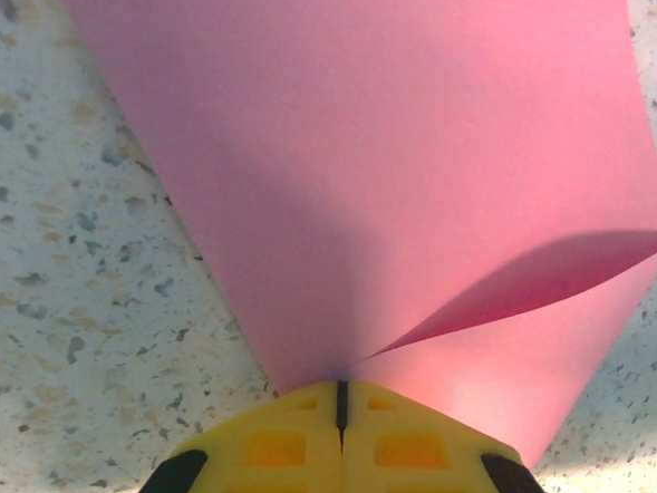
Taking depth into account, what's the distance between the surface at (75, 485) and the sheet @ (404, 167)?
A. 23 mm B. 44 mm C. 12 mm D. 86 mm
D. 86 mm
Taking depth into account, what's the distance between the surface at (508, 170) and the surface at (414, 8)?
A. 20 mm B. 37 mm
B. 37 mm
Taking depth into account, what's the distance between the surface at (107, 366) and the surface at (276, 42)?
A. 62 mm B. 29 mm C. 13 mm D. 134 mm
A. 62 mm
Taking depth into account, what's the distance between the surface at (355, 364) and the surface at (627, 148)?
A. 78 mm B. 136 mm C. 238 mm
A. 78 mm
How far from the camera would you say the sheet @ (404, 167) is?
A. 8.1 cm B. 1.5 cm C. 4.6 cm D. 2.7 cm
A. 8.1 cm
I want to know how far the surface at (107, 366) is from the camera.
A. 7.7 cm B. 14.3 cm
A. 7.7 cm
